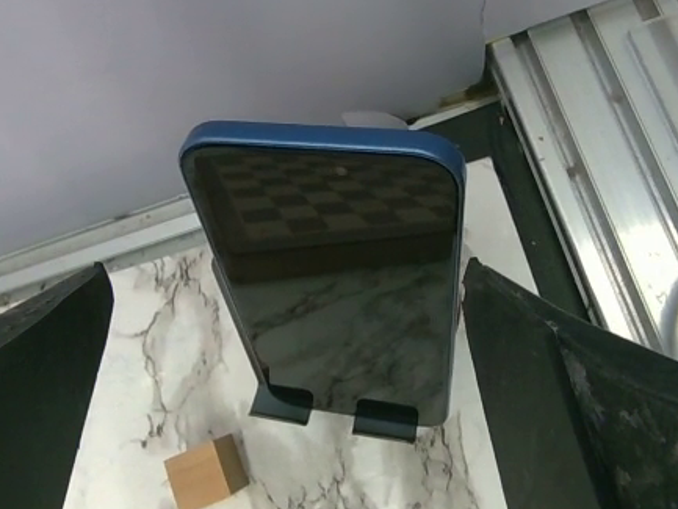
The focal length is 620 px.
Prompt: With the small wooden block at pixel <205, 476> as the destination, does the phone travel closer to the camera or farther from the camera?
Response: farther

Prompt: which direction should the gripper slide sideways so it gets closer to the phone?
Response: right

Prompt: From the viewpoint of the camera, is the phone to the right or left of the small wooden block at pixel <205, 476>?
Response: right

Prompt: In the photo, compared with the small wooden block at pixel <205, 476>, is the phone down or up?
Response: up

